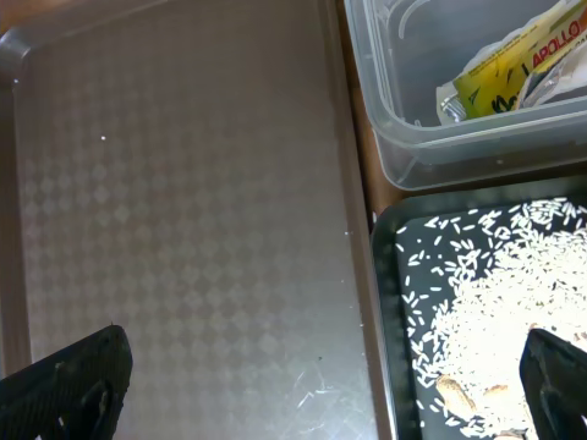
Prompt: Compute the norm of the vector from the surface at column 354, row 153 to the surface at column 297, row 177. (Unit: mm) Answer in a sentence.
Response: Taking depth into account, the surface at column 354, row 153 and the surface at column 297, row 177 are 40 mm apart.

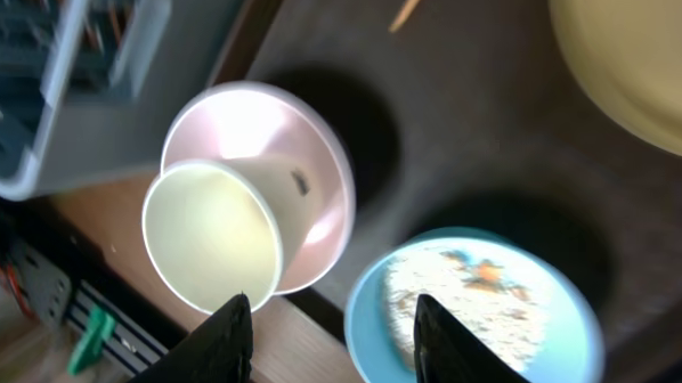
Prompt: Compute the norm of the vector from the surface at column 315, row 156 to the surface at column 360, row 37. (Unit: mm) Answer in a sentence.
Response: Taking depth into account, the surface at column 315, row 156 and the surface at column 360, row 37 are 75 mm apart.

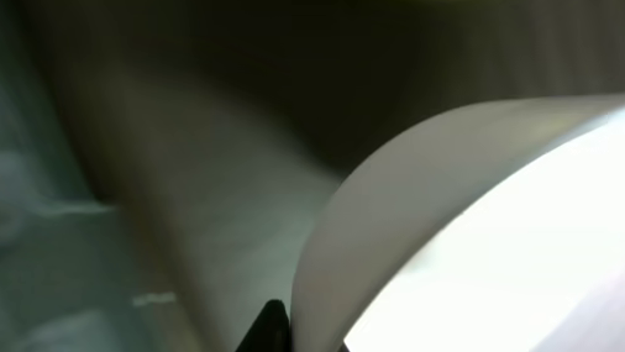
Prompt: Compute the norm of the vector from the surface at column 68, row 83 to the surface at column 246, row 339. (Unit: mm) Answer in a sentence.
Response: Taking depth into account, the surface at column 68, row 83 and the surface at column 246, row 339 are 171 mm apart.

